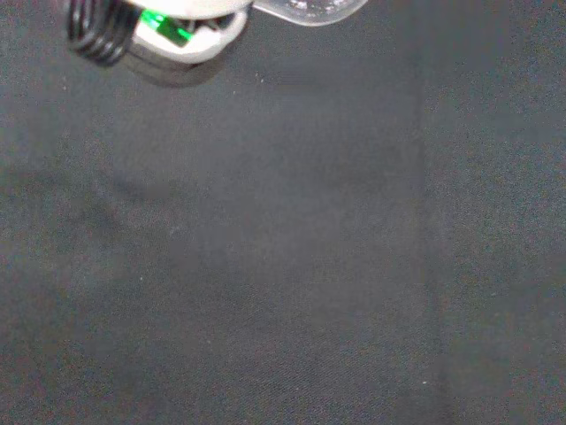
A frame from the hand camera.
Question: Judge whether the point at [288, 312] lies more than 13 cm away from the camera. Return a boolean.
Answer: true

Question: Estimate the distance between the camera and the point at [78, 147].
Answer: roughly 25 cm

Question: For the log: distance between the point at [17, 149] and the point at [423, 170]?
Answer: roughly 20 cm

